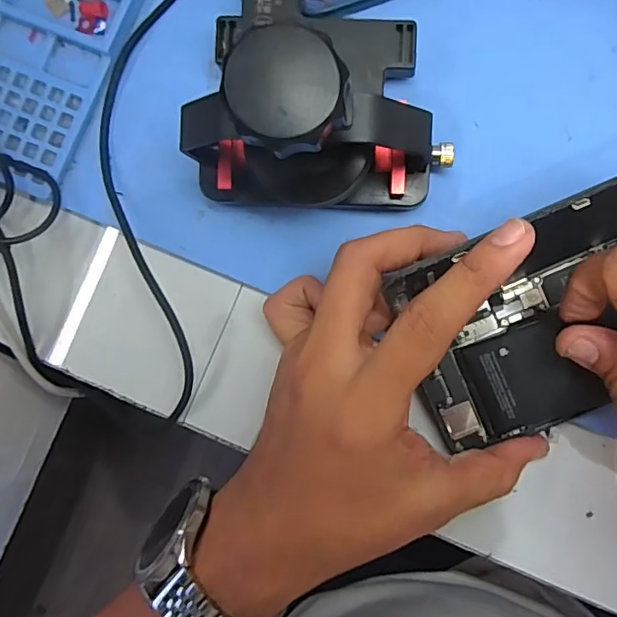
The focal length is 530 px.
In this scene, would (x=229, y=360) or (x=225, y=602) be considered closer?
(x=225, y=602)

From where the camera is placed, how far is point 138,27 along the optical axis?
0.278 m

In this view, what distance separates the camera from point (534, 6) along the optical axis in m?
0.253

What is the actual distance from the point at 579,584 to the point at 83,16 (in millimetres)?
381

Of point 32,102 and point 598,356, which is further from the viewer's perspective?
point 32,102

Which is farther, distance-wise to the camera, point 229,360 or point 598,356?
point 229,360

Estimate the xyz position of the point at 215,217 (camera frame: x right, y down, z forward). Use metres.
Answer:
(-0.046, -0.048, 0.276)

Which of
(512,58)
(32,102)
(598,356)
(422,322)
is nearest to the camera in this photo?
(422,322)

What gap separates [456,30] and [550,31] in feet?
0.158

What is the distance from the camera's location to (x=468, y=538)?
26.7 centimetres

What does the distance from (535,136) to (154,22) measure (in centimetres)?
20.8

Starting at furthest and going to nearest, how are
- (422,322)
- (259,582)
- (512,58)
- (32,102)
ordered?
1. (32,102)
2. (512,58)
3. (259,582)
4. (422,322)

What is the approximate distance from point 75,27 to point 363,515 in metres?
0.278

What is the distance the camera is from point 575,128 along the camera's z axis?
0.824 feet

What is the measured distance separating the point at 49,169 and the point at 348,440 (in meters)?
0.205

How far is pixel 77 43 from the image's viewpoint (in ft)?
0.925

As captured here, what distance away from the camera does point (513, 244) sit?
17.6cm

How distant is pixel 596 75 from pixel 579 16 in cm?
3.2

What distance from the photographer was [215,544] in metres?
0.241

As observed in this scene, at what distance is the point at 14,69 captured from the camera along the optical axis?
0.285 m

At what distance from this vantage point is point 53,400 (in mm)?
391

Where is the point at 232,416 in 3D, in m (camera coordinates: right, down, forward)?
(-0.037, 0.053, 0.285)

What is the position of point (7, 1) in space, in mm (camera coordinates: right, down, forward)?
(-157, -162, 283)
